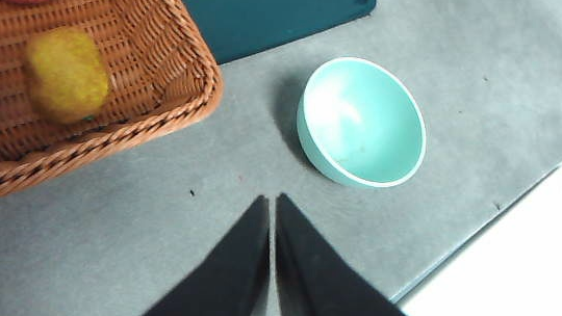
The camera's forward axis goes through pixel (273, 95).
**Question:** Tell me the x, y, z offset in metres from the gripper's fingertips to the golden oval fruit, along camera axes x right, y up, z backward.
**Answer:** (-0.141, 0.043, -0.197)

